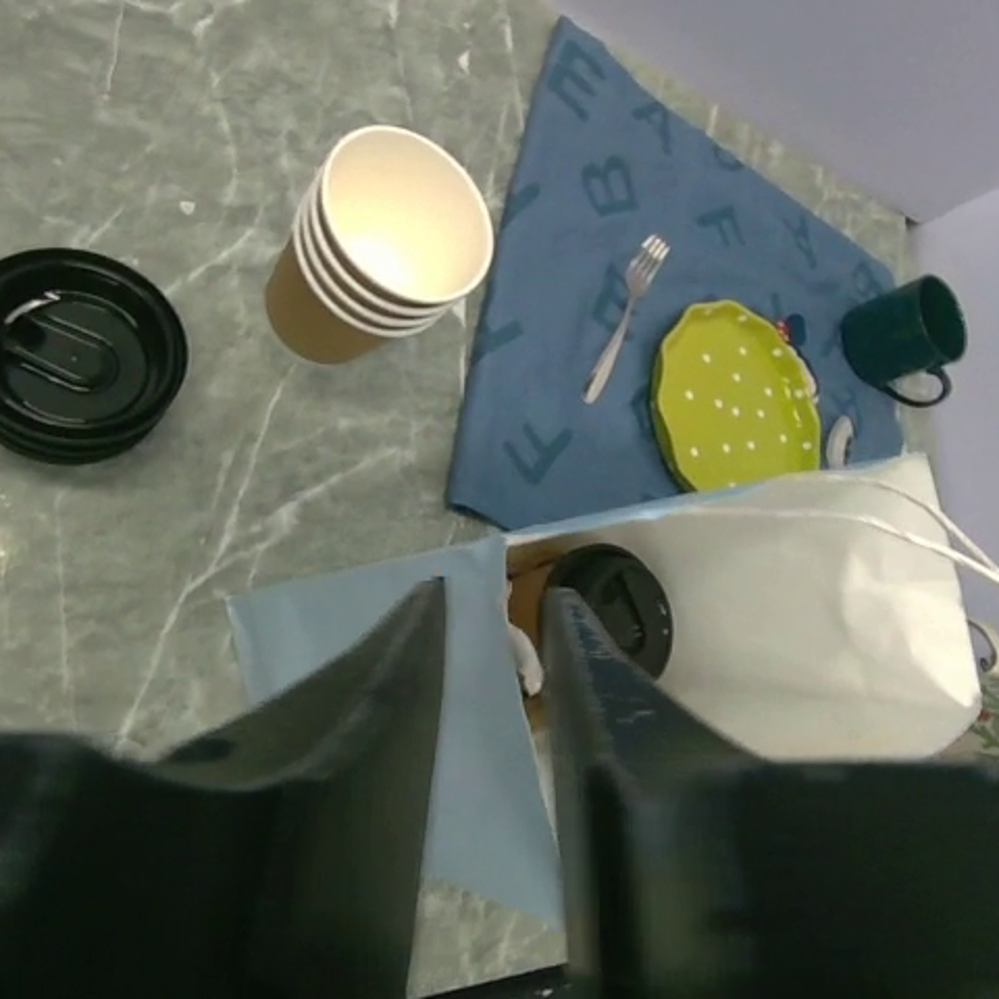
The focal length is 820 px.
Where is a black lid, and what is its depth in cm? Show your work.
Position in the image: (69, 348)
Edge pixels: (69, 250), (69, 463)
Span in pixels = 463 - 250 = 213 px
Actual span ≈ 9.4 cm
Distance from the camera = focal length * actual span / span in pixels = 820 * 9.4 / 213 = 36.2 cm
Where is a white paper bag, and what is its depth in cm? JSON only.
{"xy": [810, 583], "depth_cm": 38.1}
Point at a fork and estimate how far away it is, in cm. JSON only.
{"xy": [652, 250], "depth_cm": 66.1}
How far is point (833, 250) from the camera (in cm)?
83.5
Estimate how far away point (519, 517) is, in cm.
53.4
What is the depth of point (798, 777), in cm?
3.3
